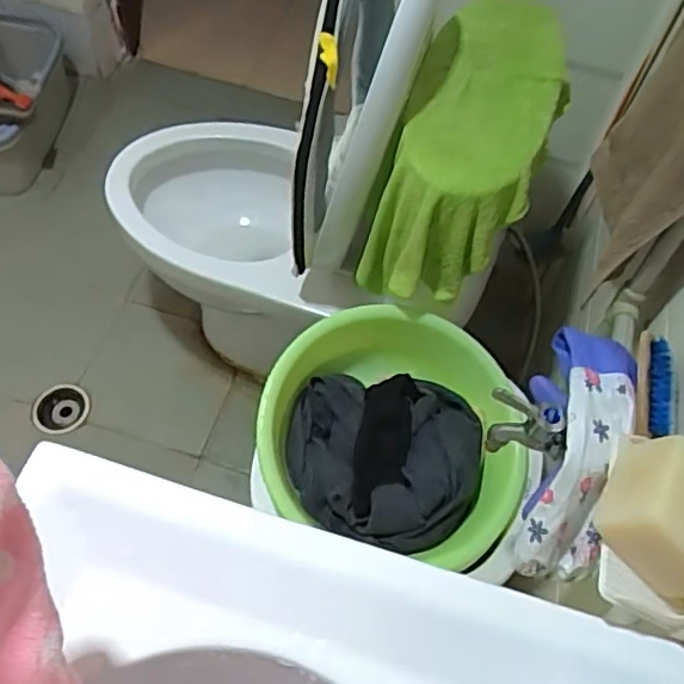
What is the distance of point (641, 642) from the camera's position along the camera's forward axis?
1.441 ft

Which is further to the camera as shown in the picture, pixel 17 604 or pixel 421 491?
pixel 421 491

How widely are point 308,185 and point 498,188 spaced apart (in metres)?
0.252

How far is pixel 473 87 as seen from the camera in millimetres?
846

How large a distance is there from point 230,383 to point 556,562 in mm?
993

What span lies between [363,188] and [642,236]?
42.4 centimetres

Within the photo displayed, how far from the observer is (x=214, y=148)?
133.4 centimetres

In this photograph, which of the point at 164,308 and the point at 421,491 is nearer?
the point at 421,491

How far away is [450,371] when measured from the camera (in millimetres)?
963

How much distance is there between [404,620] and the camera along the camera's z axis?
44.4 cm

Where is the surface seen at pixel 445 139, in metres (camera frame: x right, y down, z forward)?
(0.123, -0.241, 0.813)

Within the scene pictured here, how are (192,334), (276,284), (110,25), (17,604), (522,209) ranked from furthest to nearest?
1. (110,25)
2. (192,334)
3. (276,284)
4. (522,209)
5. (17,604)

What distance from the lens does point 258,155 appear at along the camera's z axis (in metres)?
1.316

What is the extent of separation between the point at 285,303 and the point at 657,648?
764mm

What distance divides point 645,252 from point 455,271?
9.14 inches

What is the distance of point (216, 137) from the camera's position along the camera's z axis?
1305 mm

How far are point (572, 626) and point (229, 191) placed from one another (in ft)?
3.614

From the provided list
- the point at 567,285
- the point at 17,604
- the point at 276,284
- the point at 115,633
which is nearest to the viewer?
the point at 17,604

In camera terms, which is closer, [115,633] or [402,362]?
[115,633]

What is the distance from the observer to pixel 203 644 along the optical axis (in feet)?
1.429

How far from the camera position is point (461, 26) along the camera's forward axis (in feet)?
2.965

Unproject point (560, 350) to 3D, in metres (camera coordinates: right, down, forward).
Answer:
(0.209, 0.008, 0.663)

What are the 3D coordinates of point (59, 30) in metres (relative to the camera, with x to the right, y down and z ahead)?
(-0.732, -0.806, 1.754)
